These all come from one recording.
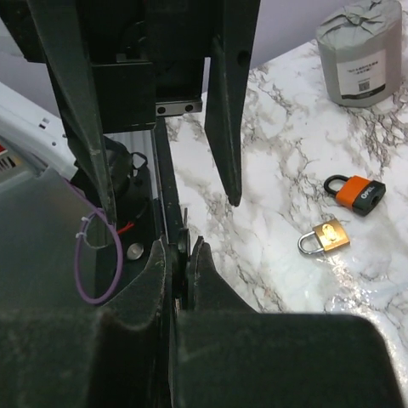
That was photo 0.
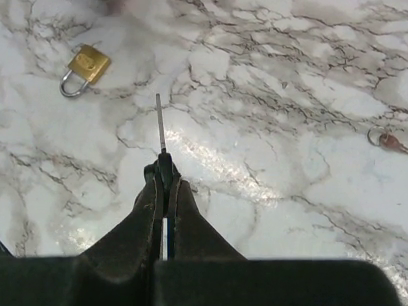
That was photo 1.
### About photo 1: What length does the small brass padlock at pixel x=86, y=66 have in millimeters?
That's around 58 mm.

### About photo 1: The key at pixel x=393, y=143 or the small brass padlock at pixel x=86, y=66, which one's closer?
the key

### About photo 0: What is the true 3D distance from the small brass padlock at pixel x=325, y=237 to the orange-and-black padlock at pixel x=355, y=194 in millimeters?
66 mm

